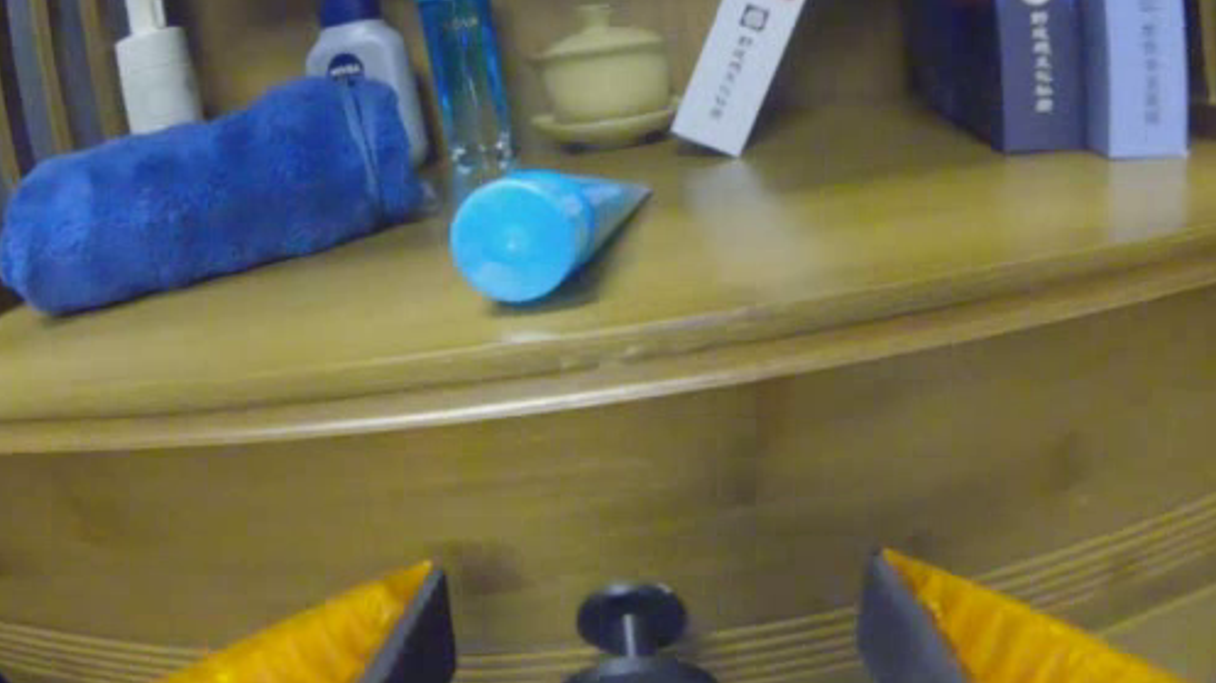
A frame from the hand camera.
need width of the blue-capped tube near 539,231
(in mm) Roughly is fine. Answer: Around 36mm, I'd say.
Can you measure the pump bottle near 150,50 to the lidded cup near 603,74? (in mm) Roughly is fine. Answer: 263mm or so.
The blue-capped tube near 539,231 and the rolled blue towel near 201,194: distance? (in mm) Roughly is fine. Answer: Best guess: 152mm.
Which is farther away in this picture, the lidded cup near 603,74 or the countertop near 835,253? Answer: The lidded cup.
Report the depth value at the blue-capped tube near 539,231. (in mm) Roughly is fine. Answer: It's about 183mm away.
